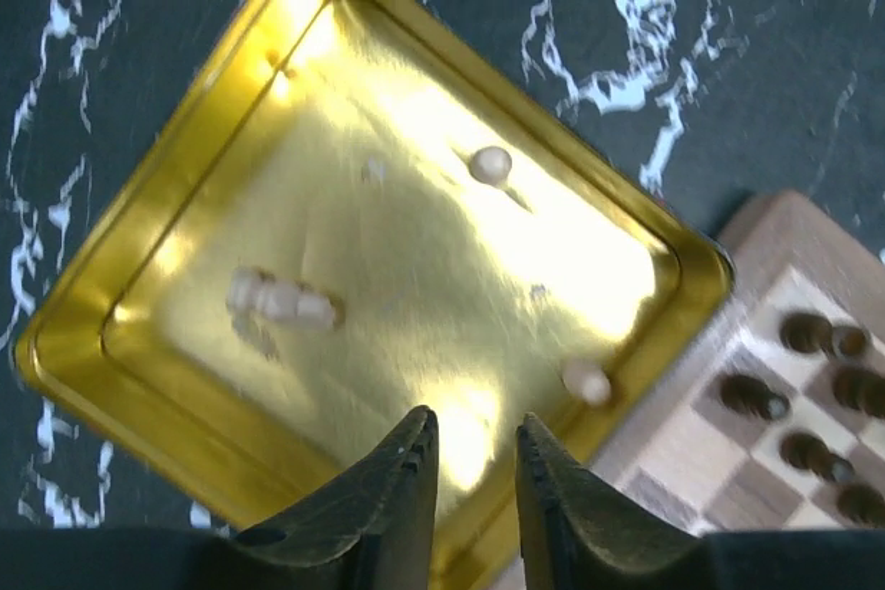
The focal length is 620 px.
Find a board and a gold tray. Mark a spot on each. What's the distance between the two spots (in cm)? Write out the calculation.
Board: at (690, 460), depth ≈ 23.2 cm
Gold tray: at (303, 180), depth ≈ 23.3 cm
Difference across the image ≈ 17.9 cm
Depth difference = 23.3 − 23.2 = 0.1 cm
Straight-line distance = √(difference across the image² + depth difference²) = √(17.9² + 0.1²) = 17.9 cm
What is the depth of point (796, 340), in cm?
22.1
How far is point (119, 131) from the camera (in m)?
0.23
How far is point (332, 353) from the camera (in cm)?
24.3
